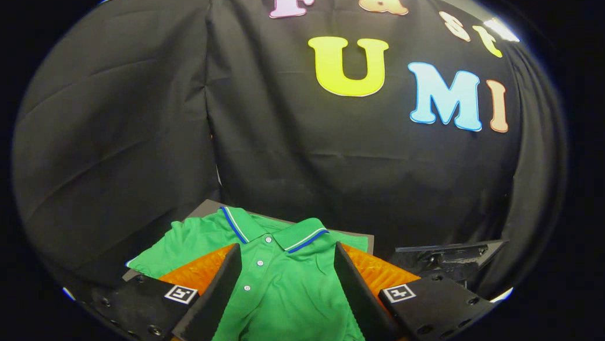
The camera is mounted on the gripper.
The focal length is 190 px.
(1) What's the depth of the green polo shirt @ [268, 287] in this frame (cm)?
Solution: 20.4 centimetres
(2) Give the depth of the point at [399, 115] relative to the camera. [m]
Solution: 0.676 metres
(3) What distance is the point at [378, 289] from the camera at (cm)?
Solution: 7.5 centimetres
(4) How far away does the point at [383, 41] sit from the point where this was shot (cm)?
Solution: 55.8 centimetres
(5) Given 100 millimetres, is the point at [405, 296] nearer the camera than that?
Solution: Yep
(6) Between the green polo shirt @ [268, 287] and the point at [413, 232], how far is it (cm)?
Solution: 93.4 centimetres
